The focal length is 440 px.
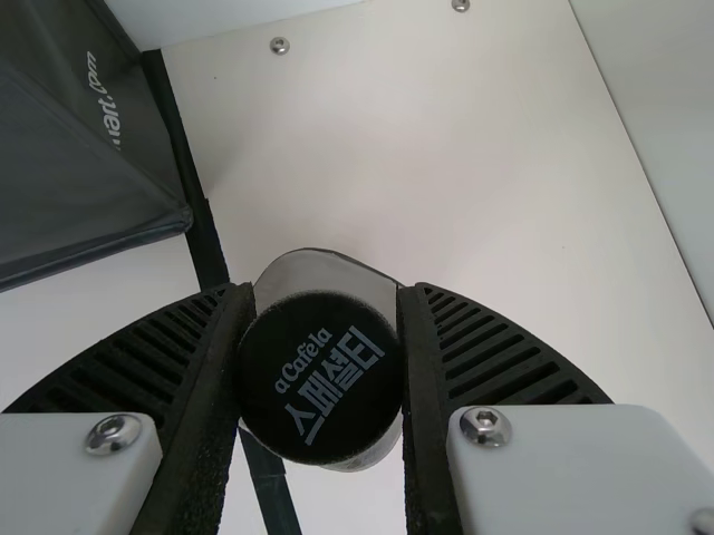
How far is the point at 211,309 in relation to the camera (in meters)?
0.105

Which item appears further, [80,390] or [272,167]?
[272,167]

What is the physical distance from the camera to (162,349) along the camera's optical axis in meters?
0.090

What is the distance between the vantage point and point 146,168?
20.9 cm

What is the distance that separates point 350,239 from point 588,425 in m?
0.231

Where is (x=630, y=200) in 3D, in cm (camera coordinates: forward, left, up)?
(31.1, -19.5, 4.8)

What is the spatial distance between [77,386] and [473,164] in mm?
278

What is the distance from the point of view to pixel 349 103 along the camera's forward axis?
11.97 inches

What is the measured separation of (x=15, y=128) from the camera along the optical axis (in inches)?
5.53

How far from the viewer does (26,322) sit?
0.261 metres

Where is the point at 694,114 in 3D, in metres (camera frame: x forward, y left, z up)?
(0.270, -0.210, 0.095)

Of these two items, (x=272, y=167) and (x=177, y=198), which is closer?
(x=177, y=198)

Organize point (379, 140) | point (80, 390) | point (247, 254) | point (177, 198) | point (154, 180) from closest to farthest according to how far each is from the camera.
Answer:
point (80, 390) < point (154, 180) < point (177, 198) < point (247, 254) < point (379, 140)

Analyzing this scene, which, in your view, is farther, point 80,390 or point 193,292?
point 193,292

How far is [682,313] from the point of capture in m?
0.300

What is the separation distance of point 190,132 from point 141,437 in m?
0.267

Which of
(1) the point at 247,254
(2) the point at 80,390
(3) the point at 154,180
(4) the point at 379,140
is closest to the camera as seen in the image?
(2) the point at 80,390

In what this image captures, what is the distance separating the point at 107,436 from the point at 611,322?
1.021 feet

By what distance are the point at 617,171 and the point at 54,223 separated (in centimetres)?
35.5

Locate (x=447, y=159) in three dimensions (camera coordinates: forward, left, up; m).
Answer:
(0.303, -0.062, 0.074)

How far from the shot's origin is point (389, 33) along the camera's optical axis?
1.037ft

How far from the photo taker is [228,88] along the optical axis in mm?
298

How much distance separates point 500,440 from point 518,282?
24.8 cm
